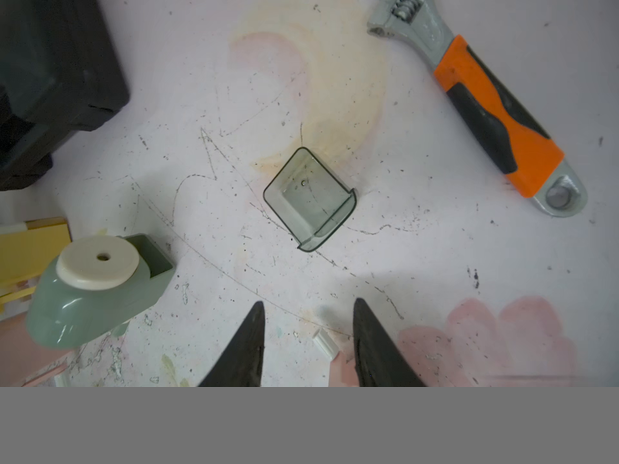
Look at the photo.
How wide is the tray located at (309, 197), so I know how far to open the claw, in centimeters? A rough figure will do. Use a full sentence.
The tray located at (309, 197) is roughly 7 centimetres across.

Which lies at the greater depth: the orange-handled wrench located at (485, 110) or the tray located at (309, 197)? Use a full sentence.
Of the orange-handled wrench located at (485, 110) and the tray located at (309, 197), the one with the larger depth is the tray.

